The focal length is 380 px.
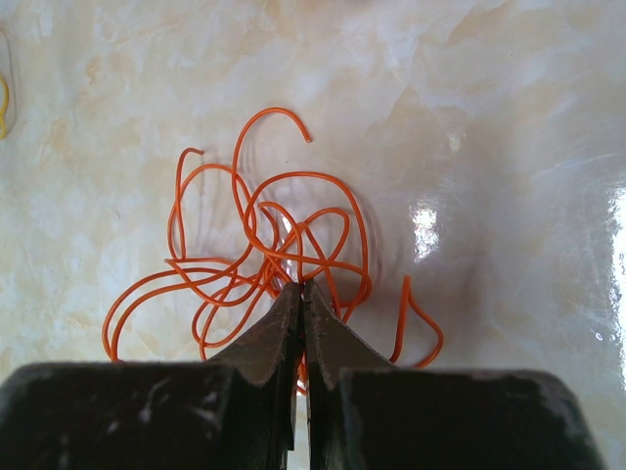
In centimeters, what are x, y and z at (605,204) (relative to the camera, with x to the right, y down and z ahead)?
(8.5, -1.0, 11.0)

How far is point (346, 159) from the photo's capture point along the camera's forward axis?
14.7 centimetres

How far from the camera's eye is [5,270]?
26.4 cm

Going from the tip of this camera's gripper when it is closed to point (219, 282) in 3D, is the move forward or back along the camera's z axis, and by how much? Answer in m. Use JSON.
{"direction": "forward", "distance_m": 0.028}

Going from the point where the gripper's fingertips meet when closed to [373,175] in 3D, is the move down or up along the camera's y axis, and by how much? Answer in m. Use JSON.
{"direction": "up", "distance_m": 0.043}

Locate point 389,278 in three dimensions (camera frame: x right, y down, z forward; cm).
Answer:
(2.8, 1.5, 14.1)

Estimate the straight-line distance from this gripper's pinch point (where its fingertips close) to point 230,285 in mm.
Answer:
42

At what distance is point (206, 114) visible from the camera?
177 millimetres

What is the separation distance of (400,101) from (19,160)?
25.3cm

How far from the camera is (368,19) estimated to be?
5.52 inches

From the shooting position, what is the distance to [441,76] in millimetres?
130

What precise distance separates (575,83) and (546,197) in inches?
1.34

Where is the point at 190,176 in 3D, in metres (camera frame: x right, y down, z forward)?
(-0.059, -0.029, 0.183)

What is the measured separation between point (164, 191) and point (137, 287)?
0.054m

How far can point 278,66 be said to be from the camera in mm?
158

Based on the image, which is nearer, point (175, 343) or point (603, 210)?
point (603, 210)

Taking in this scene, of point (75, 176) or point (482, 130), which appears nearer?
point (482, 130)

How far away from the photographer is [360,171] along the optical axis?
5.68 inches

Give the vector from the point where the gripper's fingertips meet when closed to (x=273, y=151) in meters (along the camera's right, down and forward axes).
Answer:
(-0.013, -0.057, 0.012)

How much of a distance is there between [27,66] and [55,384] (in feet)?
0.953

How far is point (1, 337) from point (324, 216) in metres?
0.267

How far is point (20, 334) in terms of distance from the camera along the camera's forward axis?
0.259 metres

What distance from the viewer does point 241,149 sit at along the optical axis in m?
0.169

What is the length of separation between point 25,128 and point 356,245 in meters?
0.238

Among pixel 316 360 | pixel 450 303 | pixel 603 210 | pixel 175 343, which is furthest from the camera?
pixel 175 343

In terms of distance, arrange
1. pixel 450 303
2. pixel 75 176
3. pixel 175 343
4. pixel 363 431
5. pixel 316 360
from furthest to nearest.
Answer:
pixel 75 176
pixel 175 343
pixel 450 303
pixel 316 360
pixel 363 431

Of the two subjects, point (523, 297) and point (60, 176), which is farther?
point (60, 176)
